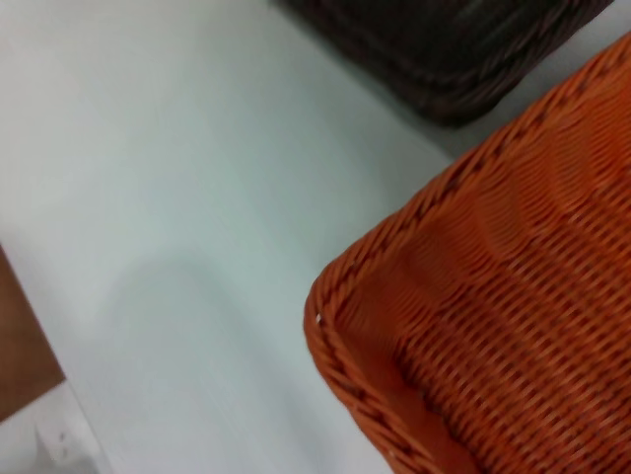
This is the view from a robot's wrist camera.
1. Taking depth into account, what's the distance between the surface at (495, 148) and the orange basket @ (493, 317)? In mm, please.
About 89 millimeters.
2. Is the surface at (495, 148) nearer to the point the photo was taken from than the surface at (123, 363)?
Yes.
3. How much is the distance from the surface at (234, 158) to the surface at (123, 363)? In mm, please.
About 143 millimeters.
4. Please report how much more distance separates the camera from the surface at (237, 227) than from the orange basket @ (493, 317). In mm, please.
About 60 millimeters.
5. Of the surface at (234, 158) and the surface at (583, 204), which has the smaller depth?
The surface at (583, 204).
6. How far apart, point to point, are the surface at (107, 197) and the surface at (237, 227)? In mm, please.
About 96 millimeters.
7. please estimate depth for the surface at (380, 331)
In mm, please.
About 295 millimeters.
8. How much distance lies between the surface at (583, 204) and the surface at (380, 331), point to point? In mm, please.
About 129 millimeters.
